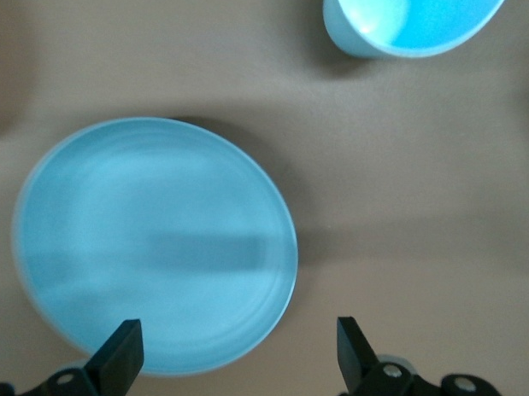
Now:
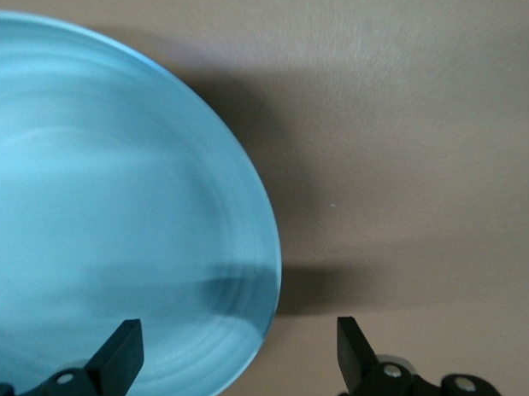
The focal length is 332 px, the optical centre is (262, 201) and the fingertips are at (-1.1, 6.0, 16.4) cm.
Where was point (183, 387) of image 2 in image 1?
[225, 347]
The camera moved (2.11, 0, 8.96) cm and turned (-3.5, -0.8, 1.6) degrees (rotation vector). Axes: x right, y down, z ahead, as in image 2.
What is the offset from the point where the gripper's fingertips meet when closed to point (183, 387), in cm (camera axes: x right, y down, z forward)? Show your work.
In image 1: (225, 347)
Lens distortion: small
Without the rotation = (225, 347) rotated by (3.5, 0.8, -1.6) degrees = (234, 324)
Parallax in y = 324 - 387 = -63 px
Pixels from centre = 324 - 201 = 123 px
Depth = (focal length · move down - pixels from centre · move ahead) / parallax = (332 · 0 - 123 · 8.96) / (-63) = (0 - 1102.08) / (-63) = -1102.08 / (-63) = 17.5 cm
Right of the camera = (x - centre x) · depth / focal length = (183 - 262) · 17.5 / 332 = -4.2 cm
Down from the camera = (y - centre y) · depth / focal length = (387 - 201) · 17.5 / 332 = 9.8 cm
From the fingertips = (right, down, depth) - fingertips = (-4.2, 9.8, 17.5) - (-1.1, 6.0, 16.4) = (-3.1, 3.8, 1.1) cm
Would the fingertips close on that exact spot? no
